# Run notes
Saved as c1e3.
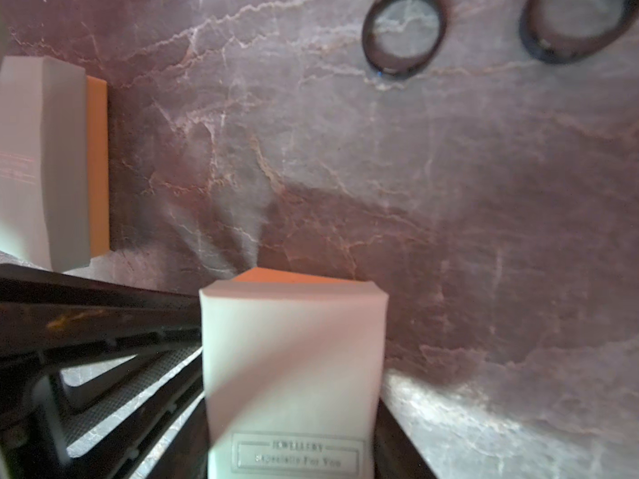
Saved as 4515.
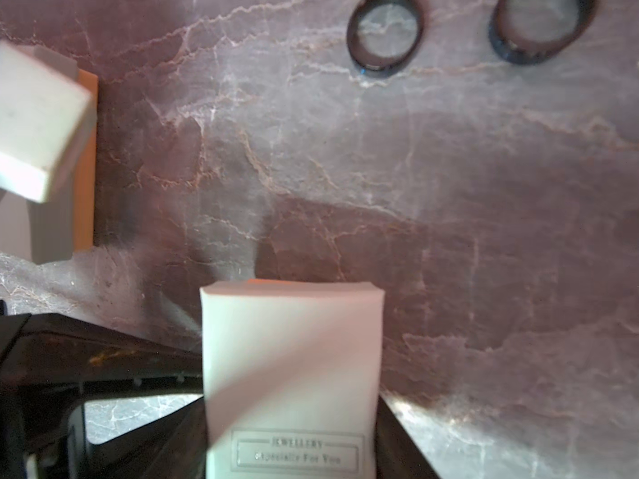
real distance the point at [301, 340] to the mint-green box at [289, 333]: 0.003 meters
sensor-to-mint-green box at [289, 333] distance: 0.079 meters
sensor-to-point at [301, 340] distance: 0.079 meters
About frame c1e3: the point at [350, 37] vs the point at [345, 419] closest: the point at [345, 419]
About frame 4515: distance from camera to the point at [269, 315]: 0.079 meters
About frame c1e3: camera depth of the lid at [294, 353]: 0.079 meters
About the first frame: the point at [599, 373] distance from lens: 0.101 meters
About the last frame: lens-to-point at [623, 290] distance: 0.100 meters
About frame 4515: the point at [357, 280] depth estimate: 0.116 meters
